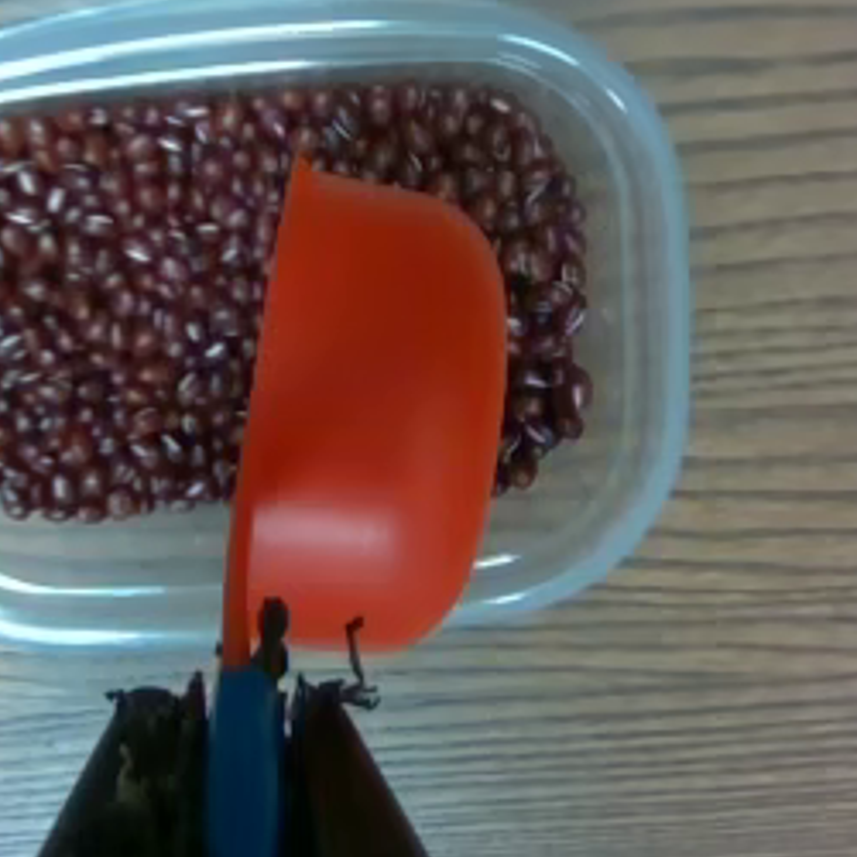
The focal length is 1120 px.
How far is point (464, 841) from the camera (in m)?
0.305
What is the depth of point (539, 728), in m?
0.298
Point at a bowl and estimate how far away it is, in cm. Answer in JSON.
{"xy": [419, 42], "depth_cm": 19.2}
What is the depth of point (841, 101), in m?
0.263
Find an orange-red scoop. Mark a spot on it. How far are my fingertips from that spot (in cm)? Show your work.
Where the fingertips would meet: at (265, 753), depth ~ 9.5 cm
Orange-red scoop: at (382, 368), depth ~ 12.4 cm
Ahead = object depth - fingertip depth = 12.4 - 9.5 = 2.9 cm
Right of the fingertips ~ 1.3 cm
Down from the fingertips ~ -3.2 cm
Total distance = sqrt(ahead**2 + right**2 + down**2) = sqrt(2.9**2 + 1.3**2 + (-3.2)**2) = 4.5 cm
